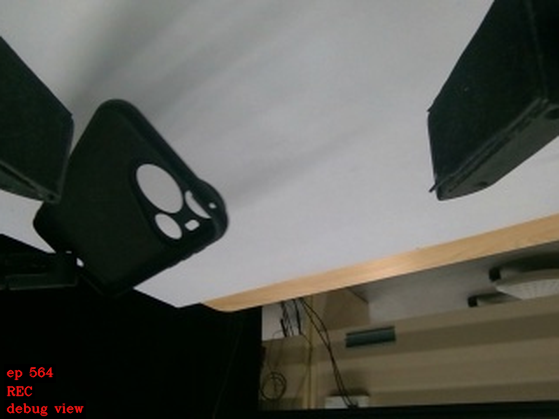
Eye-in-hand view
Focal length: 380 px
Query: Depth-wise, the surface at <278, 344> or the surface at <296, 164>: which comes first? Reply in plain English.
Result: Should be the surface at <296, 164>.
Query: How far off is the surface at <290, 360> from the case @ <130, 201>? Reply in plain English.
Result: My estimate is 1.574 m.
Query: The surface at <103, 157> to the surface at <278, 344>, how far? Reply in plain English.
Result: Looks like 1.653 m.
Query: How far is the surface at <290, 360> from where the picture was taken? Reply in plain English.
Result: Around 1.635 m.
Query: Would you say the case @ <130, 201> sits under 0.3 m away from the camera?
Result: yes
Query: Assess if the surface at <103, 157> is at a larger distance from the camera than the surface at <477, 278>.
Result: no
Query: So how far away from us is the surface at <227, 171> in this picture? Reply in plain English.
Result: 0.335 m, roughly.
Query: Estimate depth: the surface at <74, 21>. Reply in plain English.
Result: 0.230 m or so.
